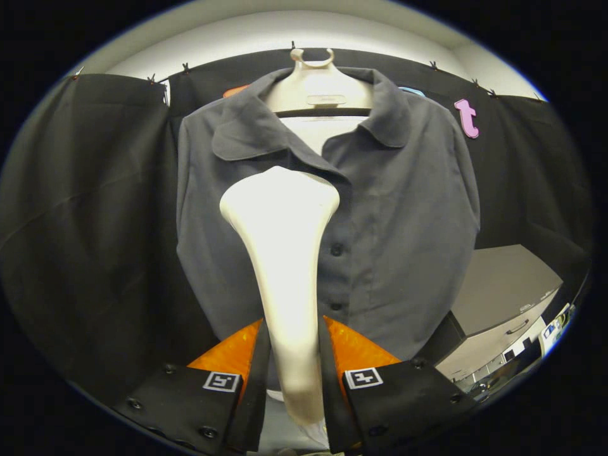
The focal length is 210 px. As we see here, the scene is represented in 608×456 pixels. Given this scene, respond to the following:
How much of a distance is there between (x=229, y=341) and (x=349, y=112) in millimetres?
305

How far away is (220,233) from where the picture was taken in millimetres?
254

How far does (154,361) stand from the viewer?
1.599 ft

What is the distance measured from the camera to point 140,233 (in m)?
0.613

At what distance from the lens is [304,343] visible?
0.115 metres

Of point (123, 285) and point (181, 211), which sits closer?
point (181, 211)

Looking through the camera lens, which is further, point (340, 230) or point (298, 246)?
point (340, 230)

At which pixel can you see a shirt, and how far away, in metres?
(401, 208), 0.256 metres

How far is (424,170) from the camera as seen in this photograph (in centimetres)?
24.5

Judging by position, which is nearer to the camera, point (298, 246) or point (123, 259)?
point (298, 246)

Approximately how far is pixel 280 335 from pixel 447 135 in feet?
1.183

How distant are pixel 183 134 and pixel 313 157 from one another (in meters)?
0.190

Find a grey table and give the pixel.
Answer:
(500, 285)

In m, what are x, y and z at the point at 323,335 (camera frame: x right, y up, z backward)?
(0.013, -0.076, -0.112)

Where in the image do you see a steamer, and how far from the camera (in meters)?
(287, 266), 0.128 meters

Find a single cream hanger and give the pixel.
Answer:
(319, 85)

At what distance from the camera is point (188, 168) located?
240mm

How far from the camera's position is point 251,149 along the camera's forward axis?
0.745ft

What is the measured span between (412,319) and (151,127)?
3.850 ft

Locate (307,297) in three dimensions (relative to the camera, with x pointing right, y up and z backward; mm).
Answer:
(3, -51, -126)

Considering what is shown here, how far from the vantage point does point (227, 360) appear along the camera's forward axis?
0.080 metres
